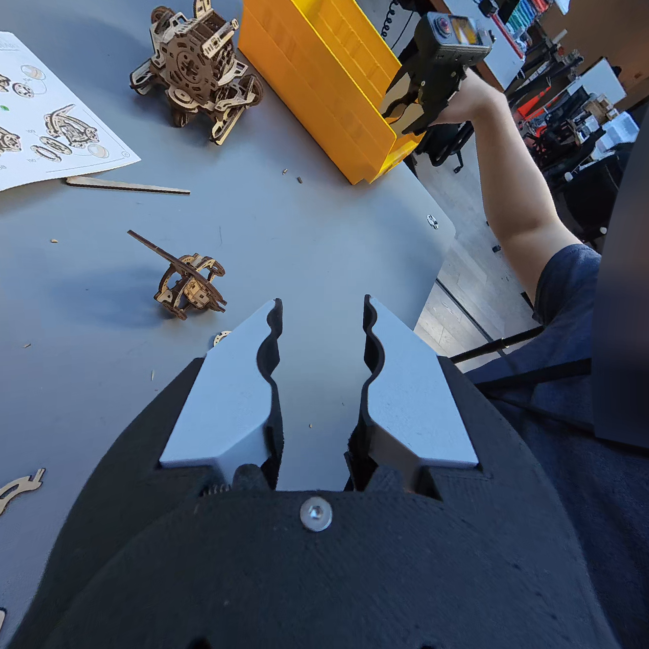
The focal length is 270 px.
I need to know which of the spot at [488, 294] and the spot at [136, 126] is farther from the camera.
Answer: spot at [488, 294]
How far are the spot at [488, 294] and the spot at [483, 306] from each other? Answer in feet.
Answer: 0.6
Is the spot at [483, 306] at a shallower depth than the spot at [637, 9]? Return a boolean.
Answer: True
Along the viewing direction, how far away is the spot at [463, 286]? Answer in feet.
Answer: 7.0
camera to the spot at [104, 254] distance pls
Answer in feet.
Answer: 0.7
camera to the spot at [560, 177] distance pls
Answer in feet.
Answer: 8.8
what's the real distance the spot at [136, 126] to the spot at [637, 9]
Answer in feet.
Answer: 23.9
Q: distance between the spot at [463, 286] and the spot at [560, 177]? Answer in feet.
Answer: 5.8
